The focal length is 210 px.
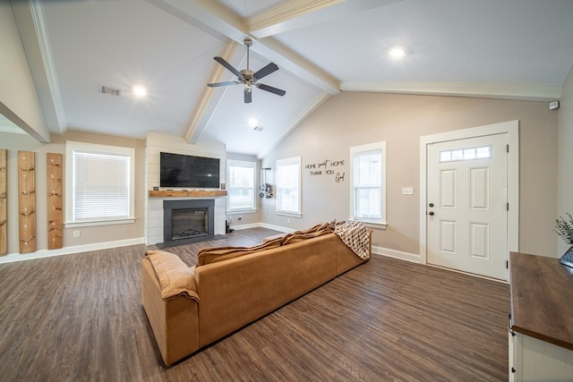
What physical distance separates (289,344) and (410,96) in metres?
4.25

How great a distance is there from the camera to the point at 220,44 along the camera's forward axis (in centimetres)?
330

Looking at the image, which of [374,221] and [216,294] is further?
[374,221]

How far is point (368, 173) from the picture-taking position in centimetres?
445

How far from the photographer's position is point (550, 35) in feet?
6.23

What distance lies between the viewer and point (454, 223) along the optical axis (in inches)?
132

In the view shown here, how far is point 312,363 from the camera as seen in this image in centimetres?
159

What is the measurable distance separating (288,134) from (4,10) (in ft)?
16.4

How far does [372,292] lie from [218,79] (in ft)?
13.5

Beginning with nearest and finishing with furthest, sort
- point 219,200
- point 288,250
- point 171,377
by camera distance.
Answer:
point 171,377 → point 288,250 → point 219,200

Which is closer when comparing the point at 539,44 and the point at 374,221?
the point at 539,44

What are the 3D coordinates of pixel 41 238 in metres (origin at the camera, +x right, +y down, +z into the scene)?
(-4.69, 0.91, 4.04)

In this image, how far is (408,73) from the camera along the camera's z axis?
3316mm

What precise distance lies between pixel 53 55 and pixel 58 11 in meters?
0.73

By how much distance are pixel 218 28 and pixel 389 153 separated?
137 inches

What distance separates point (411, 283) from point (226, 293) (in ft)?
8.30

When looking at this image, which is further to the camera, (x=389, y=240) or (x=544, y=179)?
(x=389, y=240)

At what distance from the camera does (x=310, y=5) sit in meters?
2.29

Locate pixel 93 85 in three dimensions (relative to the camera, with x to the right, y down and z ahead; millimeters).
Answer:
(-3178, -1740, 3471)

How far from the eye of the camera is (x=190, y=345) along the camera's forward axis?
1636 mm

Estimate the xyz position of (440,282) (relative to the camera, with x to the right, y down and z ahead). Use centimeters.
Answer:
(216, 128, 295)

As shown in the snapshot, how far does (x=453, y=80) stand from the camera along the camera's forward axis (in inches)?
125

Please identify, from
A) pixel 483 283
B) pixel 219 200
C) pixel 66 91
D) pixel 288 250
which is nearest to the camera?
pixel 288 250
